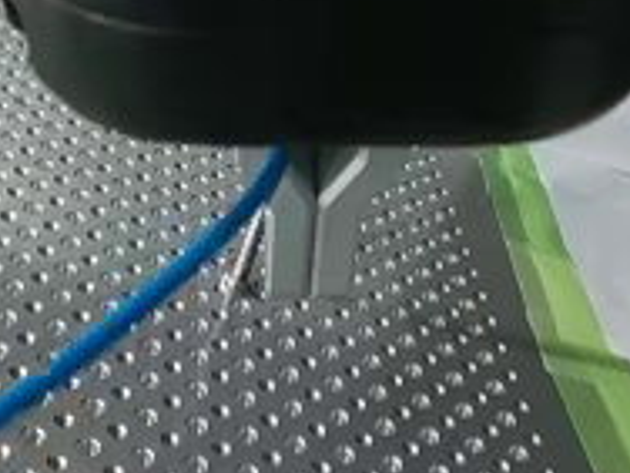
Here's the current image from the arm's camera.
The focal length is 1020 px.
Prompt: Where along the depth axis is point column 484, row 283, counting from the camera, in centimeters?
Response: Roughly 54.6 centimeters from the viewpoint.

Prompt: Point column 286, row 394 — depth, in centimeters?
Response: Its depth is about 42.2 centimeters.

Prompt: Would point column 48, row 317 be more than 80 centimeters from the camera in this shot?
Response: no

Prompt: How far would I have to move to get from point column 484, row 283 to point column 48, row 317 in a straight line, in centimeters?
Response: The distance is about 24.0 centimeters.

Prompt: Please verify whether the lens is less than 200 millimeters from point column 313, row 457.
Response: no

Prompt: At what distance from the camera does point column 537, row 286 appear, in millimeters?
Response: That's 560 millimeters.

